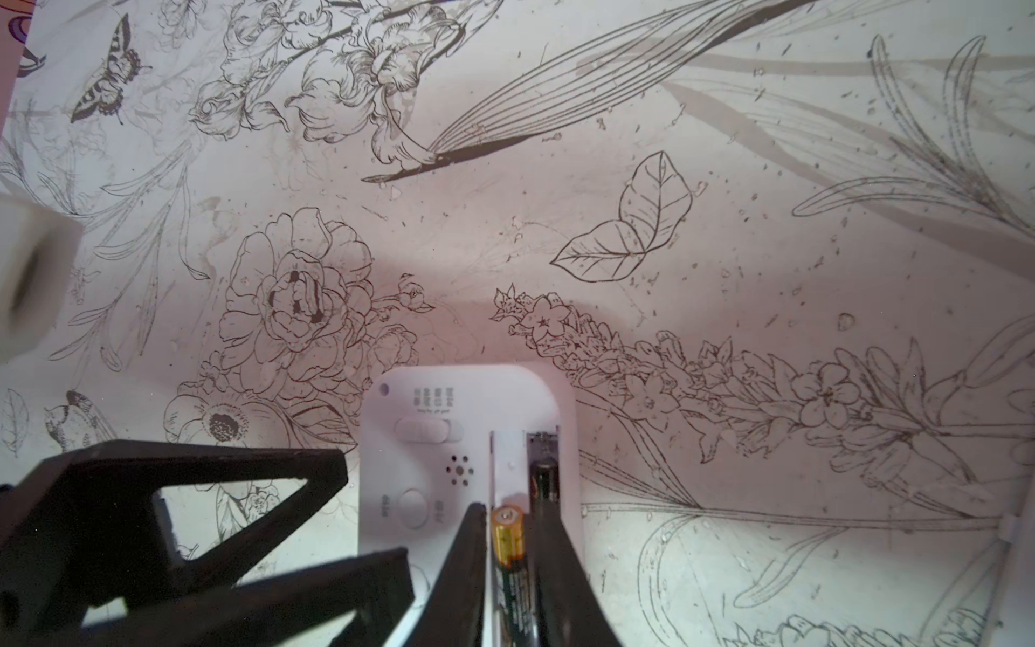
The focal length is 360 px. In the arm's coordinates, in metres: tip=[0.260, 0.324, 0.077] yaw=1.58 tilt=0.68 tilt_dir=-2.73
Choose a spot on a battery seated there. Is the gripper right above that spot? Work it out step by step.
Battery seated there: pixel (544, 479)
Going straight down, the gripper lands at: (530, 499)
Gap right in the picture ≈ 0.004 m
Gap up in the picture ≈ 0.005 m
Picture right, in the arm's axes = (cos(yaw), sin(yaw)) = (cos(1.58), sin(1.58)) = (-0.009, 1.000)
Picture up, in the arm's axes = (-sin(yaw), cos(yaw)) = (-1.000, -0.009)
Move = gap right × picture right + gap up × picture up = 0.004 × (-0.009, 1.000) + 0.005 × (-1.000, -0.009) = (-0.005, 0.004) m
Target = tip + move = (0.260, 0.324) + (-0.005, 0.004) = (0.255, 0.328) m
Length of the move = √((-0.005)² + 0.004²) = 0.006 m
Lined up (within 0.02 m)? 0.006 < 0.02, so yes
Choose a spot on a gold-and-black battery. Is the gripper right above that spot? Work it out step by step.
Gold-and-black battery: pixel (507, 553)
Going straight down, the gripper lands at: (530, 499)
Gap right in the picture ≈ -0.007 m
Gap up in the picture ≈ -0.016 m
Picture right, in the arm's axes = (cos(yaw), sin(yaw)) = (cos(1.58), sin(1.58)) = (-0.009, 1.000)
Picture up, in the arm's axes = (-sin(yaw), cos(yaw)) = (-1.000, -0.009)
Move = gap right × picture right + gap up × picture up = -0.007 × (-0.009, 1.000) + (-0.016) × (-1.000, -0.009) = (0.016, -0.007) m
Target = tip + move = (0.260, 0.324) + (0.016, -0.007) = (0.276, 0.317) m
Length of the move = √(0.016² + (-0.007)²) = 0.017 m
Lined up (within 0.02 m)? 0.017 < 0.02, so yes
